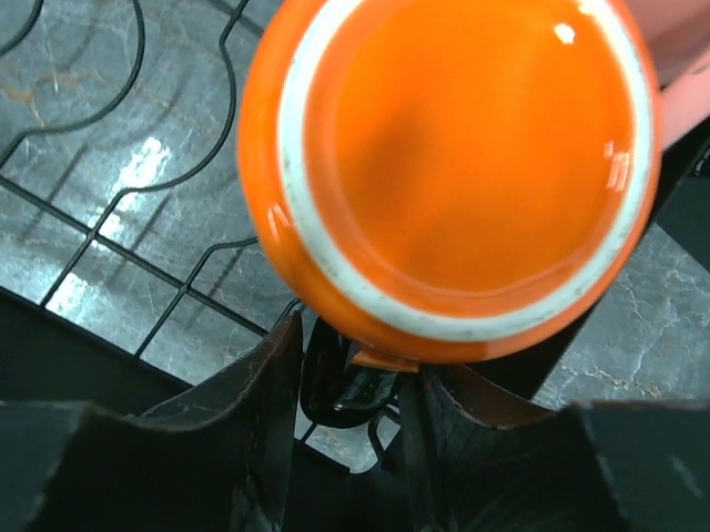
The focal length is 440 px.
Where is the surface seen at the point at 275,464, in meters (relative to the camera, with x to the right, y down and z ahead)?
(-0.017, 0.044, 0.097)

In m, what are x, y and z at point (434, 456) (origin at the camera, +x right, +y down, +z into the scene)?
(0.015, 0.035, 0.080)

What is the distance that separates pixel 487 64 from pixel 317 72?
0.103 ft

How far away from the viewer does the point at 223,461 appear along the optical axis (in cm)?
5.8

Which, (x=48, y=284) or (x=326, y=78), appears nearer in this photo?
(x=326, y=78)

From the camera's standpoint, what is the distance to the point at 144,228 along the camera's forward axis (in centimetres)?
17.4

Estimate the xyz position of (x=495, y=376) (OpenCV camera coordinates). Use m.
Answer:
(0.047, 0.036, 0.143)

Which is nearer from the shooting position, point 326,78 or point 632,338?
point 326,78

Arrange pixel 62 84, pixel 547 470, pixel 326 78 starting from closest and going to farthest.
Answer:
1. pixel 547 470
2. pixel 326 78
3. pixel 62 84

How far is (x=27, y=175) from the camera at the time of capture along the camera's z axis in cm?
16.5

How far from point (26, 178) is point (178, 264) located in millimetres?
64

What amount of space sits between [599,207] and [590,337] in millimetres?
154

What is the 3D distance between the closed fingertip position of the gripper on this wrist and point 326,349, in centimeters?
3.3

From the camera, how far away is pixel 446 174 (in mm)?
82

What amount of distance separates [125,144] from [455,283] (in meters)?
0.147

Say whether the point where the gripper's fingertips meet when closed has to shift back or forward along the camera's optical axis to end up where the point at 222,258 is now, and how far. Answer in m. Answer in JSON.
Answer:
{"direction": "forward", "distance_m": 0.031}

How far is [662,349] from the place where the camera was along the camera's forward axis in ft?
0.723

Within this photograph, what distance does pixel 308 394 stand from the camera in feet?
0.413

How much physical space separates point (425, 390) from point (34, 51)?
0.601 feet

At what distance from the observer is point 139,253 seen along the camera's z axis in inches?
6.88

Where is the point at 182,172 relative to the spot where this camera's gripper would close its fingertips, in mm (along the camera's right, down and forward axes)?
(-66, -59, 24)

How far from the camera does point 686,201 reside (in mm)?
177

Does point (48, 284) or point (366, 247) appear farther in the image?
point (48, 284)

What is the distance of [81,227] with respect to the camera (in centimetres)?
17.0

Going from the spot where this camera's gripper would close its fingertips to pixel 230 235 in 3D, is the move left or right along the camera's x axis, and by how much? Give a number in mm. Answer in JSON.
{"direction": "left", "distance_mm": 49}

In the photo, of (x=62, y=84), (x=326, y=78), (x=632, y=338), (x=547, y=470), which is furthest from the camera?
(x=632, y=338)

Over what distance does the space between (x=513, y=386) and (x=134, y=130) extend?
0.167 metres
